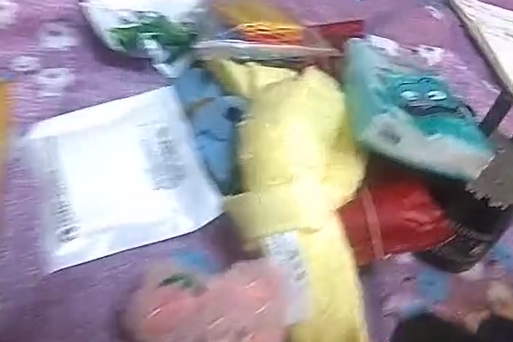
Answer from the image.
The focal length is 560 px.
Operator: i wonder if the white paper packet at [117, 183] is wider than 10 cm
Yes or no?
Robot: no
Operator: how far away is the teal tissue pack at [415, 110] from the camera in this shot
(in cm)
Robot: 20.4
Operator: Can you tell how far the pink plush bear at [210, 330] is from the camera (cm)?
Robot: 18.4
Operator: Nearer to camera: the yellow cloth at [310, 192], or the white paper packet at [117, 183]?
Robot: yellow cloth
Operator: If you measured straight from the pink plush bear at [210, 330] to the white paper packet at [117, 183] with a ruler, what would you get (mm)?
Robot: 85
